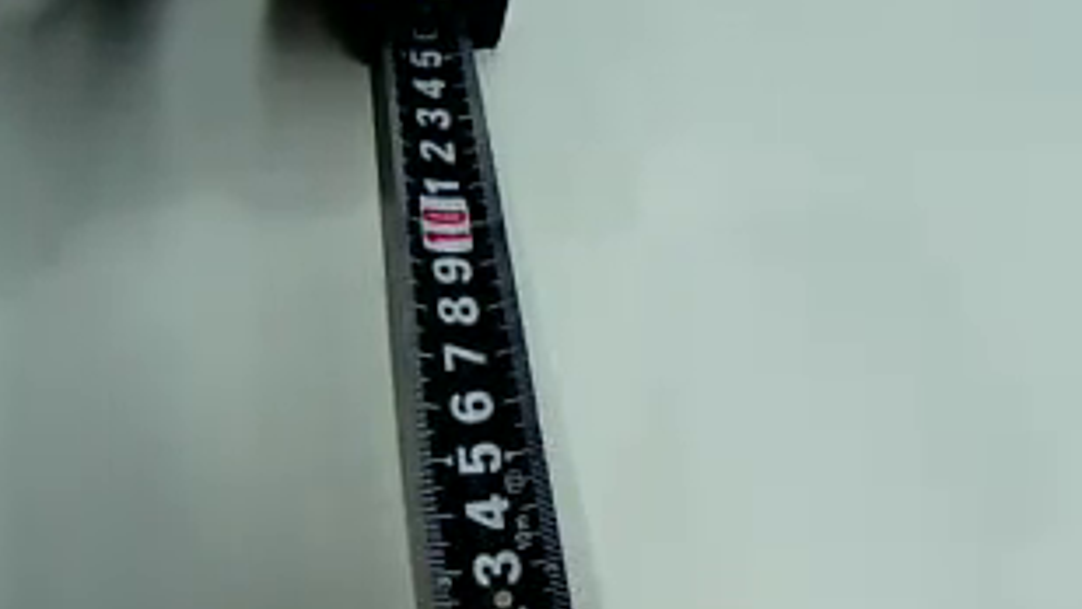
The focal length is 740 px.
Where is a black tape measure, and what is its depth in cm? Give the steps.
Position in the image: (484, 512)
Edges: (401, 399), (529, 377)
Size in the image = sqrt((529 - 401)**2 + (399 - 377)**2) = 130 px
Physical size ~ 2.3 cm
Distance from the camera = focal length * physical size / size in the image = 740 * 2.3 / 130 = 13.1 cm
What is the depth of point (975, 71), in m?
0.181
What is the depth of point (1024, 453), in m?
0.138
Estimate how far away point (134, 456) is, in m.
0.144
